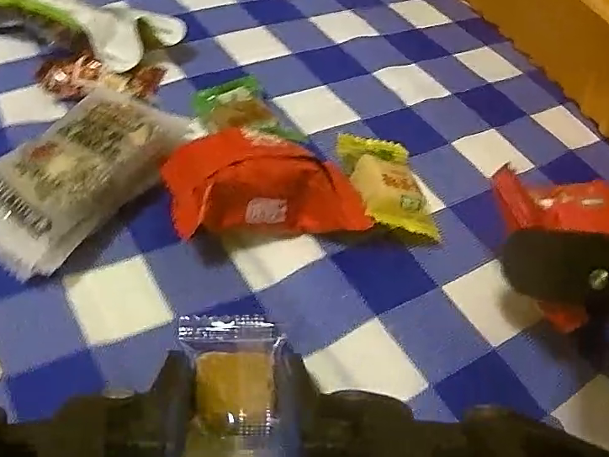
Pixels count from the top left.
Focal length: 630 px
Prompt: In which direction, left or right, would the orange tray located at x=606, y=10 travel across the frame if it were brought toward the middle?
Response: left

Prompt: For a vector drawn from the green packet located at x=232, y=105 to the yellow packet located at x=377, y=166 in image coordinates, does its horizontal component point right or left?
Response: right

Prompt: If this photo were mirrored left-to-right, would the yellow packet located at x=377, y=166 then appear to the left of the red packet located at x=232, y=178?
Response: yes

